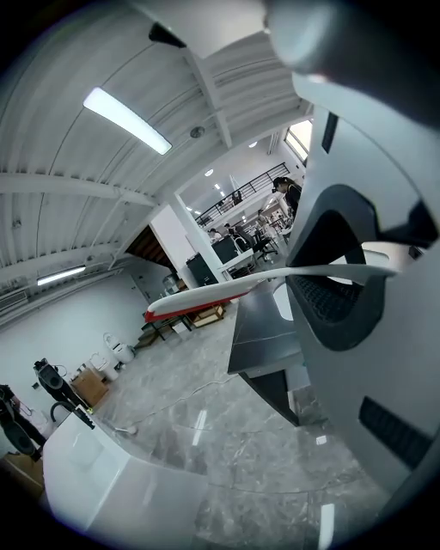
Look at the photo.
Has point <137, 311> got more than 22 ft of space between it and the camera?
nope
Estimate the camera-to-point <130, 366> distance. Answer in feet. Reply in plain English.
7.9 ft or so.
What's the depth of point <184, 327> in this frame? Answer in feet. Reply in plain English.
Depth: 9.2 ft.
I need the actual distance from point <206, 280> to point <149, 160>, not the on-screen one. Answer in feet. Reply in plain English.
I get 8.6 ft.
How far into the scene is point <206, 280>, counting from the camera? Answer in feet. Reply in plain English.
10.1 ft.
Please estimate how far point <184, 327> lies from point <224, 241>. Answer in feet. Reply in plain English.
Somewhere around 7.2 ft.
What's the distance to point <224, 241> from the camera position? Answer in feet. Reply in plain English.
9.5 ft.
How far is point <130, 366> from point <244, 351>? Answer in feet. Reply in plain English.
approx 12.3 ft
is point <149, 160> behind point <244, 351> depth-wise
yep
